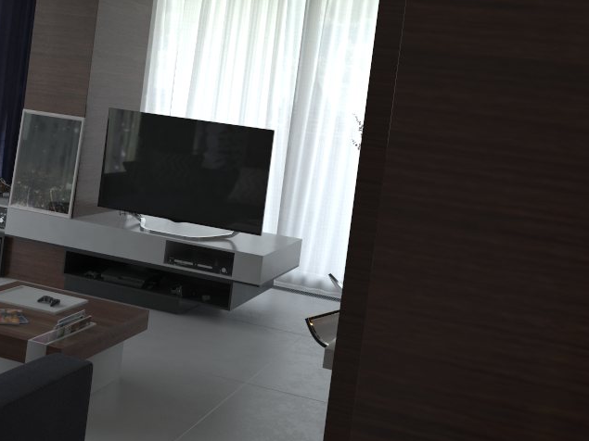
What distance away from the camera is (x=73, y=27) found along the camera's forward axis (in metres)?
5.52

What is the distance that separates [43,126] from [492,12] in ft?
17.5

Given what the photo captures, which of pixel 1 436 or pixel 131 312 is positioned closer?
pixel 1 436

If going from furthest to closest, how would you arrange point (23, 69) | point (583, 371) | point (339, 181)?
point (23, 69), point (339, 181), point (583, 371)

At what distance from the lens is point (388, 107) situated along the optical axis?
2408mm

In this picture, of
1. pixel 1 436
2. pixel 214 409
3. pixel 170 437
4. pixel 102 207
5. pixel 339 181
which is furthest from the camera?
pixel 339 181

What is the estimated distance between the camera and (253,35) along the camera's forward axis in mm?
6681

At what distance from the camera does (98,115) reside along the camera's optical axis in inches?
226

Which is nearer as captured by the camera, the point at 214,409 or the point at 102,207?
the point at 214,409

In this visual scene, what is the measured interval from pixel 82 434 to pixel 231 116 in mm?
4240

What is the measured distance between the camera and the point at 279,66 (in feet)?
22.0

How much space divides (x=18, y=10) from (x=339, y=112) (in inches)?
124

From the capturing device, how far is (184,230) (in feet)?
18.9

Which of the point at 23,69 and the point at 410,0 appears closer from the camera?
the point at 410,0

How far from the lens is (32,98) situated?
5668 millimetres

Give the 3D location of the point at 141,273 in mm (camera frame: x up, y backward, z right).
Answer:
(-359, -5647, -1044)

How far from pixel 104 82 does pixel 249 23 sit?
1.52 meters

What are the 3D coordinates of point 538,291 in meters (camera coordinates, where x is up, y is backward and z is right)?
(-0.06, -0.70, 0.20)

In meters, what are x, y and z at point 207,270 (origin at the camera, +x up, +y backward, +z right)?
(-0.31, -5.34, -0.56)

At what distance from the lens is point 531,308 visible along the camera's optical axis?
0.70 meters

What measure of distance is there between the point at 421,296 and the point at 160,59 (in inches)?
259

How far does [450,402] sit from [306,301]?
222 inches

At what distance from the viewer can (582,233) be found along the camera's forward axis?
26.8 inches
